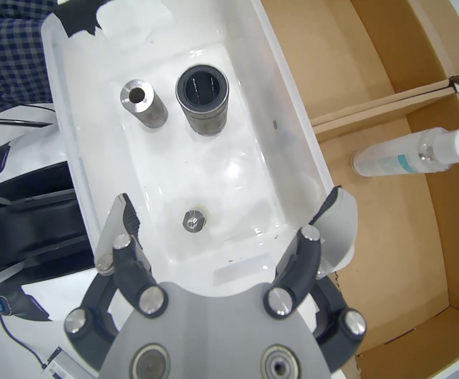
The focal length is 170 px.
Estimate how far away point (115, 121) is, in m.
0.22
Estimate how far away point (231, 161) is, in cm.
22.6
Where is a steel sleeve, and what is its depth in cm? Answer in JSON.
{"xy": [143, 105], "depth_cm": 17.8}
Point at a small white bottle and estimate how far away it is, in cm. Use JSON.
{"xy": [401, 158], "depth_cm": 15.4}
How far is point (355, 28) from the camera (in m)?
0.23
